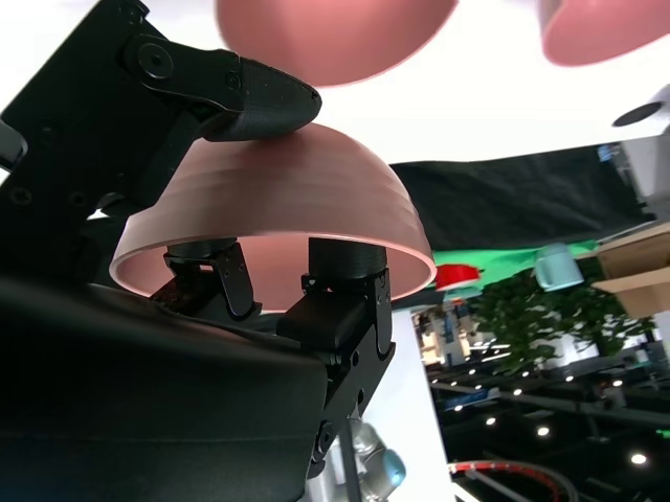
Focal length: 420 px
Of the point at (224, 119) and the point at (201, 269), the more remote from the camera is the point at (201, 269).
Of the point at (602, 404) and the point at (230, 208), the more remote from the camera is the point at (602, 404).
Of the point at (261, 199) and the point at (532, 333), the more remote from the camera is the point at (532, 333).
The point at (87, 41) sits 3 inches from the camera.
Going straight from the point at (532, 333) to the point at (201, 269) covers 169 inches.
The 3D distance between the point at (224, 119) and the point at (261, 199) comes to 1 inch.
